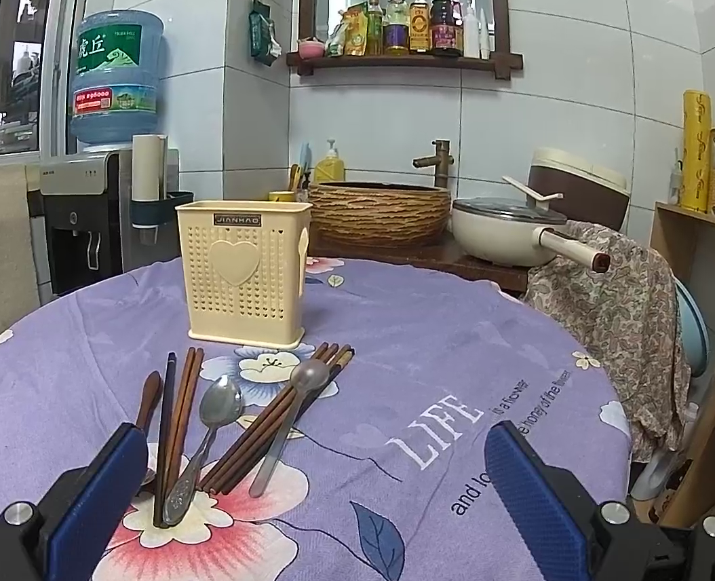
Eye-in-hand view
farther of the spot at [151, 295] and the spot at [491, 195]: the spot at [491, 195]
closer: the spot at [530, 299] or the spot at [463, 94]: the spot at [530, 299]
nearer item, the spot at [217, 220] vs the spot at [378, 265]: the spot at [217, 220]
